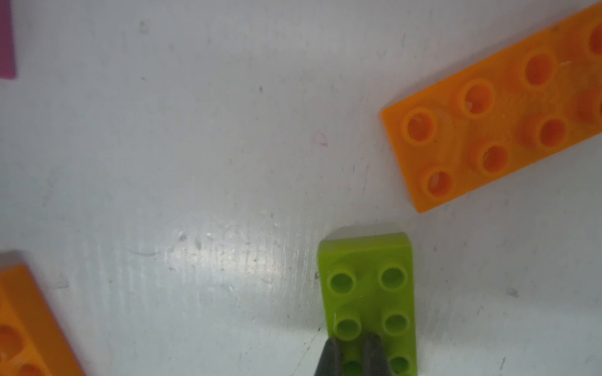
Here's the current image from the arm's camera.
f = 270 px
[request] depth from camera for pixel <446, 204>
Measure in m. Number only.
[reply] 0.09
[request] Which is nearer to us in this shot, pixel <294, 347> or pixel <485, 120>?
[reply] pixel <485, 120>
[request] How far is the lime green brick seen at <367, 277> from where the picture was taken, in m? Number only.
[reply] 0.09
[request] What distance separates pixel <522, 84> from the camera, in m? Number only.
[reply] 0.07
[request] What depth would a depth sensor at the camera report for pixel <217, 133>, in m? Number only.
[reply] 0.09
[request] Distance of pixel <403, 91> from the lens, in m? Number only.
[reply] 0.08
